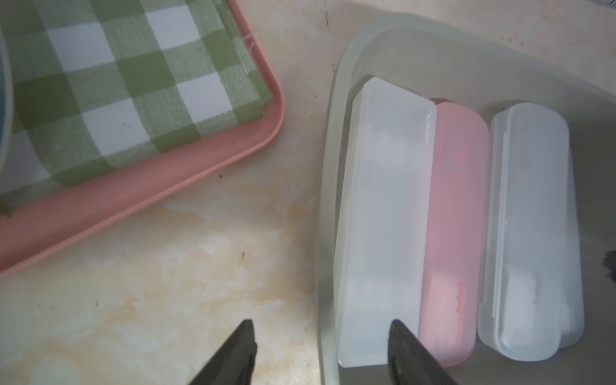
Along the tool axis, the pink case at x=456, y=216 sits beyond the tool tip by ten centimetres.
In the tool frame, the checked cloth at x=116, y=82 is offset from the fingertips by eleven centimetres to the left, nine centimetres up and seven centimetres forward.
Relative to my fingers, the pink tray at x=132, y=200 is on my left.
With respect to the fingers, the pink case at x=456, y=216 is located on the right.
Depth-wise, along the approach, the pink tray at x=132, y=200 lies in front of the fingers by six centimetres.
